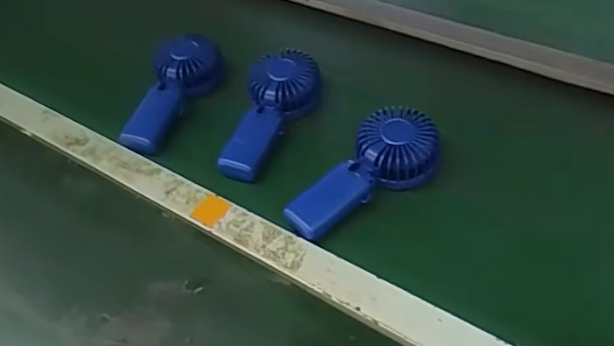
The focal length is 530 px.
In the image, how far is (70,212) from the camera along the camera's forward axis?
550 mm

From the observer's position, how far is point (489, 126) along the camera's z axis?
69.0 cm

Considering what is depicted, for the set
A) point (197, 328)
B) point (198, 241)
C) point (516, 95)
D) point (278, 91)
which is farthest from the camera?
point (516, 95)

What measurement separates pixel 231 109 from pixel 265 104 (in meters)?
0.052

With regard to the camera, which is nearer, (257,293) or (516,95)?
(257,293)

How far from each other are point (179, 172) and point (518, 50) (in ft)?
1.480

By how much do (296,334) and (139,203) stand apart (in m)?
0.218

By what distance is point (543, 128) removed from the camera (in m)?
0.674

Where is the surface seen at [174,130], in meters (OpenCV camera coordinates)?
(-0.155, -0.050, 0.614)

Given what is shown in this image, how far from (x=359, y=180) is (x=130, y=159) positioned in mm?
250

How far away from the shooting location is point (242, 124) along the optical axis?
58.2 cm

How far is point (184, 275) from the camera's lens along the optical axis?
48.4 centimetres

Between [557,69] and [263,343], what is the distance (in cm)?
49.8

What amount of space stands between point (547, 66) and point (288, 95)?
1.102 feet

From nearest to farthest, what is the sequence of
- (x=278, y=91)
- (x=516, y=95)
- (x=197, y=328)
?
(x=197, y=328)
(x=278, y=91)
(x=516, y=95)

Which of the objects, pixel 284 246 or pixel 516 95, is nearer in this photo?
pixel 284 246

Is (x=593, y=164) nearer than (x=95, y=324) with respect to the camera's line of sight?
No

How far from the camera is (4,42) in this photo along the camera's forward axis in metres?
0.791

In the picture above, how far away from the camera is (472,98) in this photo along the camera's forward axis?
690mm

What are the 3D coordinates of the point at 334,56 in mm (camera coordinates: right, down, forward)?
(37, -157, 711)

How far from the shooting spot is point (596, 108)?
0.650 metres

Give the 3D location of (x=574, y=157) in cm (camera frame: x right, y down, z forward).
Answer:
(33.3, -2.0, 66.1)

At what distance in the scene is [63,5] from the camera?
844 millimetres
